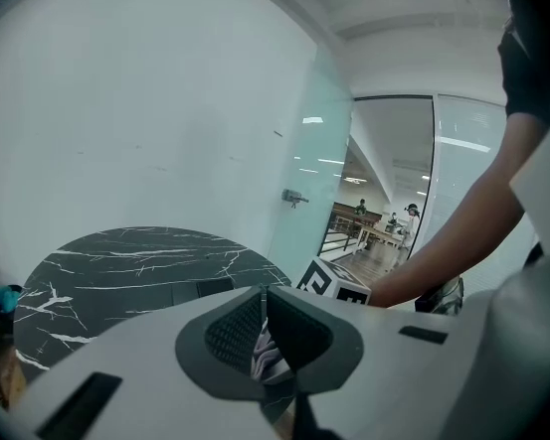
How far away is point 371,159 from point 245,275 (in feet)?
9.047

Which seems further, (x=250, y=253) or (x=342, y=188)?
(x=342, y=188)

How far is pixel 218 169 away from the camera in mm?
750

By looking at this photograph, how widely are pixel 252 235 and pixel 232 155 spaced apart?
1.786 feet

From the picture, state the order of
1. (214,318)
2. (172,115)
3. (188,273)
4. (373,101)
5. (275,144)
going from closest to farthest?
1. (214,318)
2. (188,273)
3. (172,115)
4. (275,144)
5. (373,101)

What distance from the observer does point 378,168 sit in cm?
257.4

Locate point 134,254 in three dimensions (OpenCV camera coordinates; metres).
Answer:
(-0.451, 0.118, 0.367)

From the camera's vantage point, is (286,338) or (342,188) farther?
(342,188)

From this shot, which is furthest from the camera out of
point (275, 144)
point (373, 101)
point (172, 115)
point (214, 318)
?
point (373, 101)

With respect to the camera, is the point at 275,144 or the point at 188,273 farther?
the point at 275,144

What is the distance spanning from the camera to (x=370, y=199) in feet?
12.187

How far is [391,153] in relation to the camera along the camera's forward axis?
230.7cm

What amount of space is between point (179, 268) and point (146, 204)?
1.333 ft

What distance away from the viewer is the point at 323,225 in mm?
1632

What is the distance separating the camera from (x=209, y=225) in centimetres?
80.5

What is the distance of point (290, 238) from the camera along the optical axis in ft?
4.273

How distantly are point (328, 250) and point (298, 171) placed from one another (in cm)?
232.3

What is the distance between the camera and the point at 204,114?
23.89 inches

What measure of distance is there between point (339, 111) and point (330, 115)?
7.63 inches

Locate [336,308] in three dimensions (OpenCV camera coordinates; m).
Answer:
(0.035, 0.049, 0.074)

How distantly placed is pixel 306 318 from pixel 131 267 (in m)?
0.495

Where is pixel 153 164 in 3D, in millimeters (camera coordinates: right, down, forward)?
(-548, -253, 535)

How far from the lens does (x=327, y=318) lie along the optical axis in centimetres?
6.6
